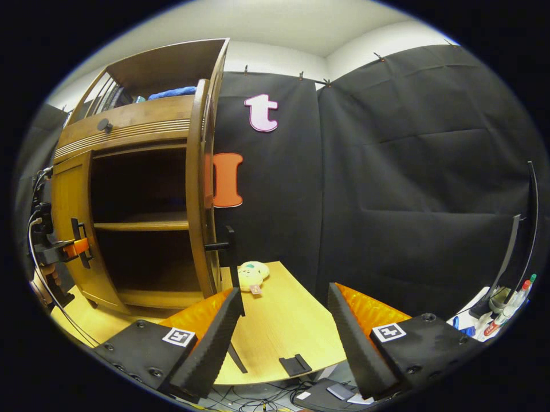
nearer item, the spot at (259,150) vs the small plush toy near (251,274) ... small plush toy near (251,274)
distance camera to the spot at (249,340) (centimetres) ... 40
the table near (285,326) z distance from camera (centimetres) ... 47
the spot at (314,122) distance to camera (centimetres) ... 111
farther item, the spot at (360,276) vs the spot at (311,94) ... spot at (311,94)
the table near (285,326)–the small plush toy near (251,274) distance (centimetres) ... 35
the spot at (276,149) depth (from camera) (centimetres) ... 106
